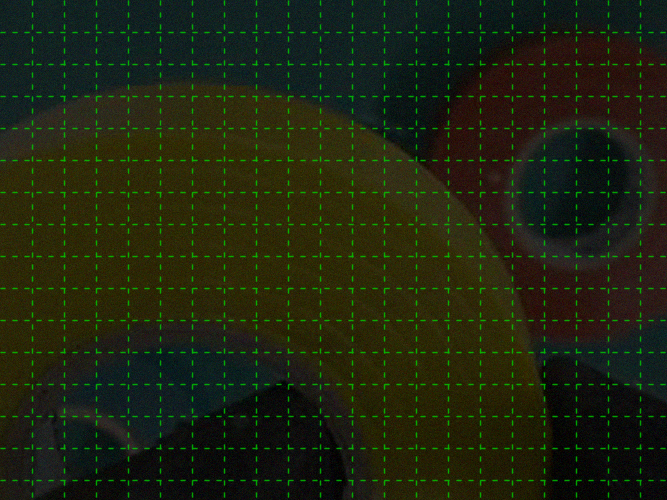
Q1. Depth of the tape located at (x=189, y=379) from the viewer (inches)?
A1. 15

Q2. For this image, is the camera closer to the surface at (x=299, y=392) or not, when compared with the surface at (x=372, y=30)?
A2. yes

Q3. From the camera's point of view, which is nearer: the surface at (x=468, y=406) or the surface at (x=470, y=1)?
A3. surface at (x=468, y=406)

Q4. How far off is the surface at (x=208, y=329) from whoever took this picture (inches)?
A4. 6

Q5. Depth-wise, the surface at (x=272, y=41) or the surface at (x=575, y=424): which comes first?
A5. surface at (x=575, y=424)

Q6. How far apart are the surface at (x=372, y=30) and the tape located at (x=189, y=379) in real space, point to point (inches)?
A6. 4

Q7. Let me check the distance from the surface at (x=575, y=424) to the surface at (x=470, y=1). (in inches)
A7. 10

